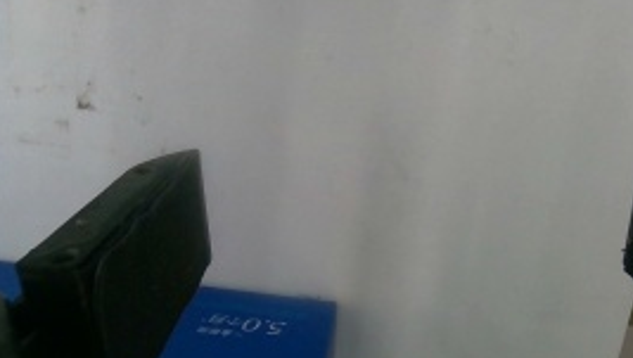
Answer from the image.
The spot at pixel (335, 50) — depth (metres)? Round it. 0.21 m
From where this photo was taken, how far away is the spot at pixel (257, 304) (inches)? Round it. 9 in
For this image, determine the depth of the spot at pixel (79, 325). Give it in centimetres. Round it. 7 cm
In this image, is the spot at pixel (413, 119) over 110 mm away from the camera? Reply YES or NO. YES
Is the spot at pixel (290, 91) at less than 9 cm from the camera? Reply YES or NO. NO
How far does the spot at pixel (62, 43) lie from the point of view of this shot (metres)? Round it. 0.23 m
